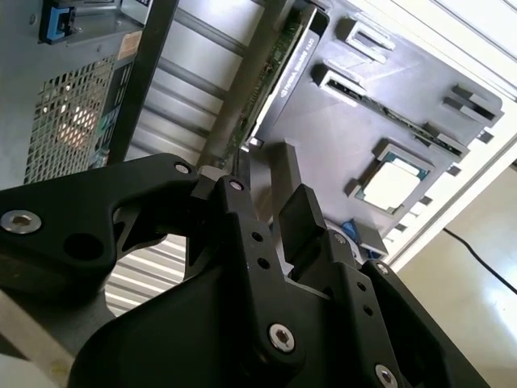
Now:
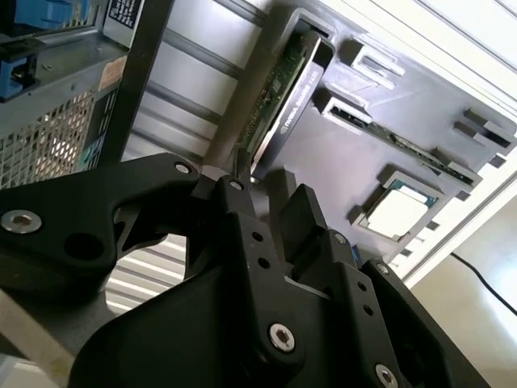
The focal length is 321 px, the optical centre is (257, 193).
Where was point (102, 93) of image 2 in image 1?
[120, 63]
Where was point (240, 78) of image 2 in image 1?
[244, 55]
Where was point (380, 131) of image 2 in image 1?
[373, 104]
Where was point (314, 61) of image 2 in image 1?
[311, 28]
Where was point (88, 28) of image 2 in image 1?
[108, 4]
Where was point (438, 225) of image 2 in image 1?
[430, 200]
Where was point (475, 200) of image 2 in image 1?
[465, 175]
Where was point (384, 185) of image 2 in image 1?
[379, 158]
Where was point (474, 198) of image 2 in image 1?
[464, 173]
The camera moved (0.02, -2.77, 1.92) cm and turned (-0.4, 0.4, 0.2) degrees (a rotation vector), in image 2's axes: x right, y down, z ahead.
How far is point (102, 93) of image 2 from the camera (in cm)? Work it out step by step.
In image 1: (120, 63)
Lens distortion: small
Corrected for the turn = (120, 63) rotated by (0.4, -0.4, -0.2) degrees = (116, 60)
Parallax in y = 60 − 93 = -33 px
Pixels from centre = 60 − 193 = -133 px
Depth = (focal length × move down − pixels from centre × move ahead) ÷ parallax = (321 × (-2.77) − (-133) × 1.92) ÷ (-33) = (-889.17 − (-255.36)) ÷ (-33) = -633.81 ÷ (-33) = 19.2 cm
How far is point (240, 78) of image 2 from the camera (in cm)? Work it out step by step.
In image 1: (244, 55)
Lens distortion: small
Corrected for the turn = (244, 55) rotated by (0.4, -0.4, -0.2) degrees = (241, 52)
Parallax in y = 52 − 78 = -26 px
Pixels from centre = 52 − 193 = -141 px
Depth = (focal length × move down − pixels from centre × move ahead) ÷ parallax = (321 × (-2.77) − (-141) × 1.92) ÷ (-26) = (-889.17 − (-270.72)) ÷ (-26) = -618.45 ÷ (-26) = 23.8 cm
